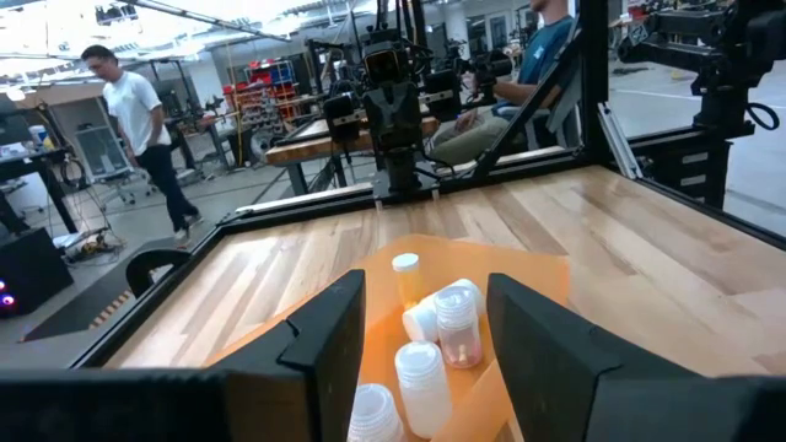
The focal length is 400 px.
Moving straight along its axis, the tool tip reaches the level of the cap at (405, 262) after 26.8 cm.
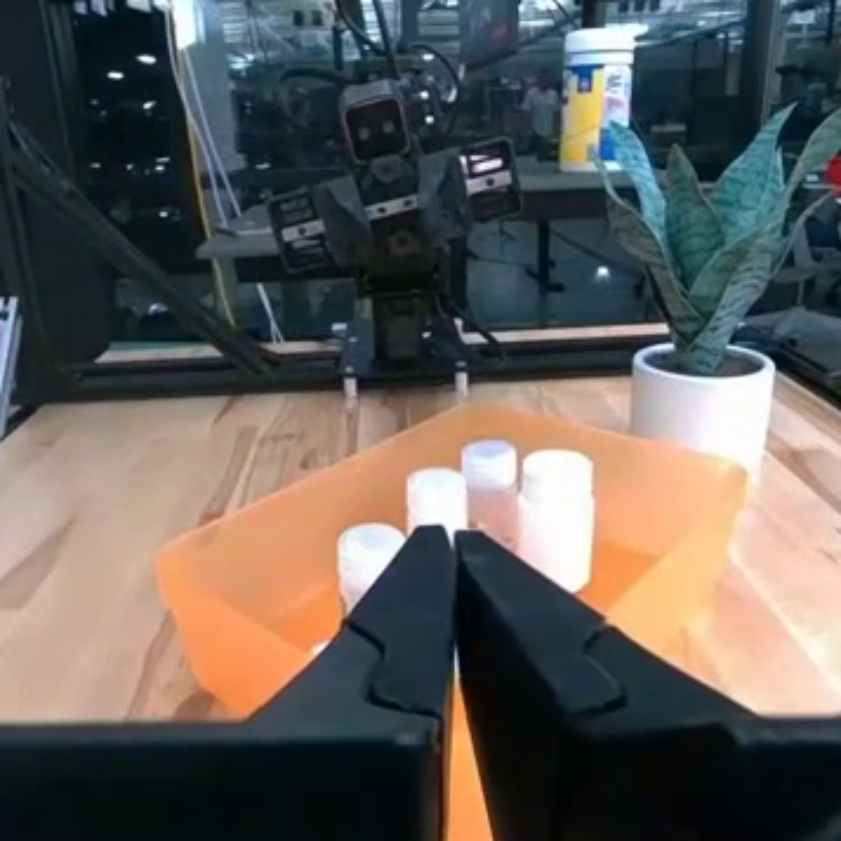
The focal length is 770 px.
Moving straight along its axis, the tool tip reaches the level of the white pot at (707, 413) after 38.4 cm.
